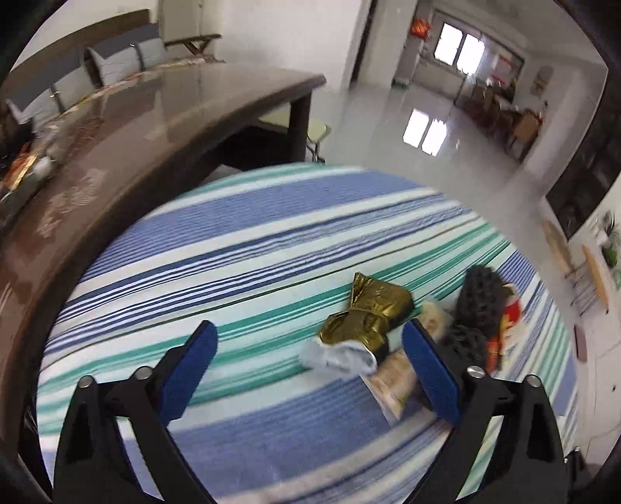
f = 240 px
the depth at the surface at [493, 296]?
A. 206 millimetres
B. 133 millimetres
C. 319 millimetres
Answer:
B
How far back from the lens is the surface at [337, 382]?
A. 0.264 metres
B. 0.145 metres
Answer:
B
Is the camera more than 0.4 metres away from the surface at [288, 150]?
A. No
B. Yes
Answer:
B
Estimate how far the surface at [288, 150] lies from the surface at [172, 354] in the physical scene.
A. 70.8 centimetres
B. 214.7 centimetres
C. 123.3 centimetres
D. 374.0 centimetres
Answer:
A
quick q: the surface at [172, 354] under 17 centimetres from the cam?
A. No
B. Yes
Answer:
B
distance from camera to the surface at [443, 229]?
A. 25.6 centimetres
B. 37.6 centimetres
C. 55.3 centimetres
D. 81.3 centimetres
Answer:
A
